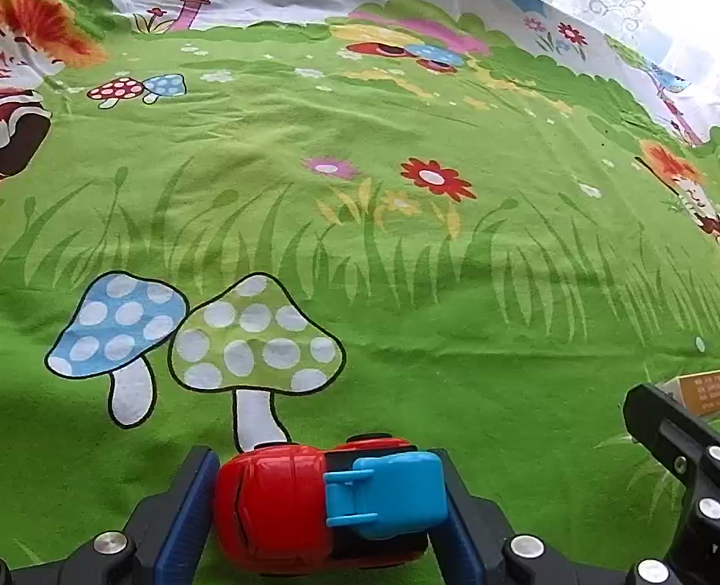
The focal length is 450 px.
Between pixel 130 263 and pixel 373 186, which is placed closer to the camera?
pixel 130 263

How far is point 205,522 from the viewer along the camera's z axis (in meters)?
0.089

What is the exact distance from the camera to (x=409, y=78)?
316mm

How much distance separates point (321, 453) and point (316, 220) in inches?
4.75

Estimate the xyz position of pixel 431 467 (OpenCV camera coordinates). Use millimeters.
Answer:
(15, 35, 87)

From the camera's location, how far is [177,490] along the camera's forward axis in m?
0.084

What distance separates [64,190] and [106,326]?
87mm

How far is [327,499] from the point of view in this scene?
0.268ft

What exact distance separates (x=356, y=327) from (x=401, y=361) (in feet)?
0.068

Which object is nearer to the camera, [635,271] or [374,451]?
[374,451]

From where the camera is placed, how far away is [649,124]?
0.435 metres

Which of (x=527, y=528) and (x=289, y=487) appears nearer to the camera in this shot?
(x=289, y=487)

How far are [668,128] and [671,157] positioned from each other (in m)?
0.075

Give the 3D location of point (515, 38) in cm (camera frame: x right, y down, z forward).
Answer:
(18.5, -29.6, 44.5)

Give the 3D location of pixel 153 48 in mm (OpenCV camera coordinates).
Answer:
(-148, -188, 278)

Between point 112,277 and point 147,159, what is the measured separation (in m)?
0.075

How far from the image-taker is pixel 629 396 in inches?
5.25

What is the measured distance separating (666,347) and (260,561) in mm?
232

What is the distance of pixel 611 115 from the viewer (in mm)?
413

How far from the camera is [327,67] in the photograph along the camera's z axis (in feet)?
0.974

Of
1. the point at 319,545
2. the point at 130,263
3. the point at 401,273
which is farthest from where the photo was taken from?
the point at 401,273

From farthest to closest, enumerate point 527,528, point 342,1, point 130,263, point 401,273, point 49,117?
point 342,1, point 49,117, point 401,273, point 130,263, point 527,528

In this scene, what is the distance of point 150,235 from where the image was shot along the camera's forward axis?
6.68 inches
